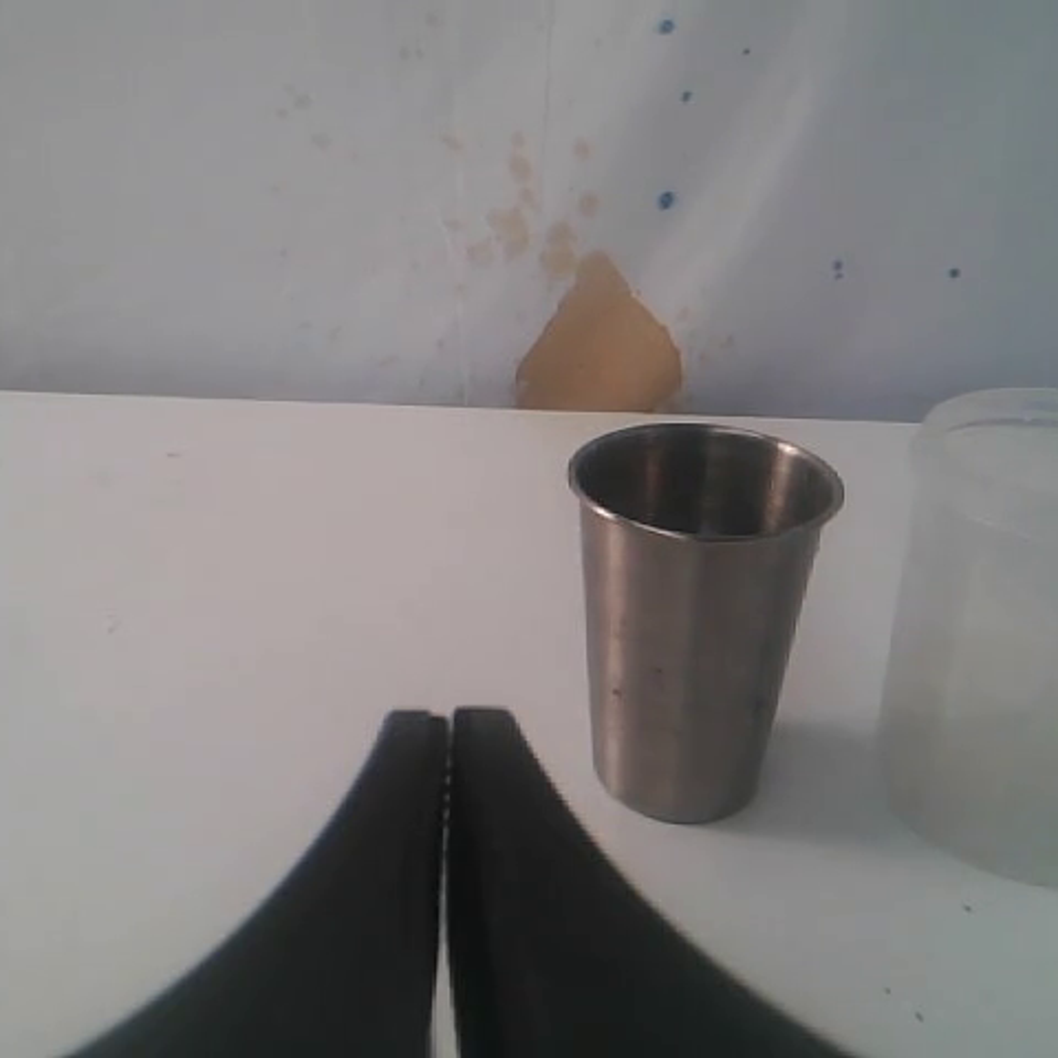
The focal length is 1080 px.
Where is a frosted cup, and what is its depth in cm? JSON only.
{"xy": [1008, 739], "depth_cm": 34.1}
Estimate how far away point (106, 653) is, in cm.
48.2
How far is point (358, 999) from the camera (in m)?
0.065
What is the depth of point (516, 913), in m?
0.076
